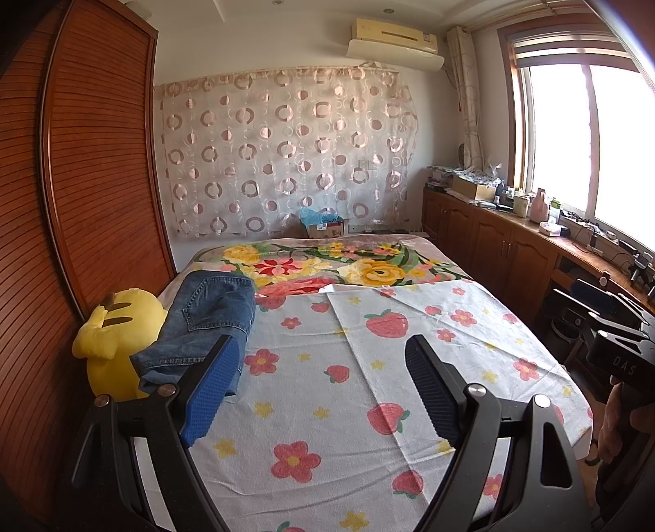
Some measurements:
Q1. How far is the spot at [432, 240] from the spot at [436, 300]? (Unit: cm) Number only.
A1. 180.4

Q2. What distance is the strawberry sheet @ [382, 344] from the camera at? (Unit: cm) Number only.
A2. 37.3

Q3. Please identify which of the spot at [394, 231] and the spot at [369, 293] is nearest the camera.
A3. spot at [369, 293]

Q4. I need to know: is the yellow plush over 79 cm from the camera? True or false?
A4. False.

